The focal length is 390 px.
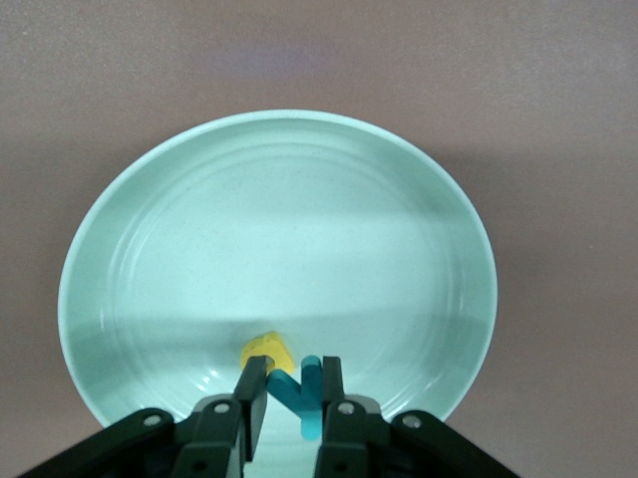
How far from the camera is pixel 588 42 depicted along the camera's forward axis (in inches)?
7.02

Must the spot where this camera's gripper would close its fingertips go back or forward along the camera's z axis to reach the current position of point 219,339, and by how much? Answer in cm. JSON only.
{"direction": "forward", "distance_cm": 3.6}

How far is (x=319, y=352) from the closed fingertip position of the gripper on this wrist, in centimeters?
4.8

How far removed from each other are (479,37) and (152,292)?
193mm

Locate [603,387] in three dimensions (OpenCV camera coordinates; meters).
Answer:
(0.185, 0.097, 0.251)

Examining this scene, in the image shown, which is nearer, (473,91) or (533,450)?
(473,91)

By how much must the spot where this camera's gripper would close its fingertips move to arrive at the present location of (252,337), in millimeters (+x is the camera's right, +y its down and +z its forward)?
(-25, -9, 38)

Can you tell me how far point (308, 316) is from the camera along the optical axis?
0.664 ft

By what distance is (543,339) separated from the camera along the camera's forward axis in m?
0.231

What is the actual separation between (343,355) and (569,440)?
182 mm

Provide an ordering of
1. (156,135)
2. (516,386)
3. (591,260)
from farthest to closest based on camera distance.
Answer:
(516,386), (591,260), (156,135)

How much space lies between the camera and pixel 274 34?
0.162 m

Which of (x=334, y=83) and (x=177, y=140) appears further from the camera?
(x=334, y=83)

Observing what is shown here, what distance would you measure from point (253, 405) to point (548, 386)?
206 mm

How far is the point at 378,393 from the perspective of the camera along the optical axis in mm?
221

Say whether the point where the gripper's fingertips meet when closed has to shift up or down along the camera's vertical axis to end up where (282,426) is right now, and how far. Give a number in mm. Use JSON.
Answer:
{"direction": "down", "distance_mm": 47}

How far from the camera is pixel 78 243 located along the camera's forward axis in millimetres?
152

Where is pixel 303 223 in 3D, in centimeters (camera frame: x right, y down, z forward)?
(-0.9, -0.8, 18.6)

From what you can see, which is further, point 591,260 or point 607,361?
point 607,361

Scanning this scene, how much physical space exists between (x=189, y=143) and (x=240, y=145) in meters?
0.021

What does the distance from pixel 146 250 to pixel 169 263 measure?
1.2 cm

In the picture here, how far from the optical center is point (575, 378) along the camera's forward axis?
0.245 metres

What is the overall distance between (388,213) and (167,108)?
11.0 cm

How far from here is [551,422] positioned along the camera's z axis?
0.255 meters

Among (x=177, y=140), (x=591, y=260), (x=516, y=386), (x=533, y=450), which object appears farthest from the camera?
(x=533, y=450)

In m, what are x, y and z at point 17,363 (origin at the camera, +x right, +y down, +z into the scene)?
(-0.155, 0.063, 0.195)

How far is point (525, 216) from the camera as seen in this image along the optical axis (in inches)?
8.02
